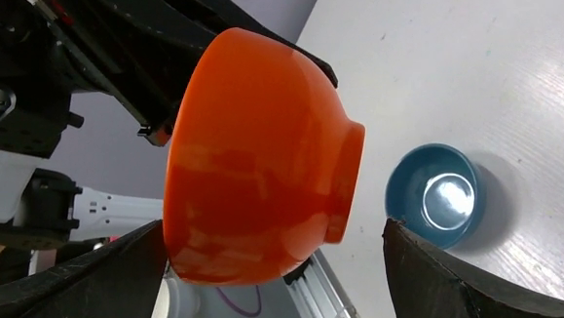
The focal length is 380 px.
Prompt: which way from the jaws is the blue bowl at (434, 193) in the image, right or left?
Response: right

Prompt: left or right: which way does the blue bowl at (434, 193) go to reach the plain orange bowl at (266, 146)?
Response: left

Prompt: versus the plain orange bowl at (266, 146), is the blue bowl at (434, 193) farther or closer in camera depth?
Response: farther

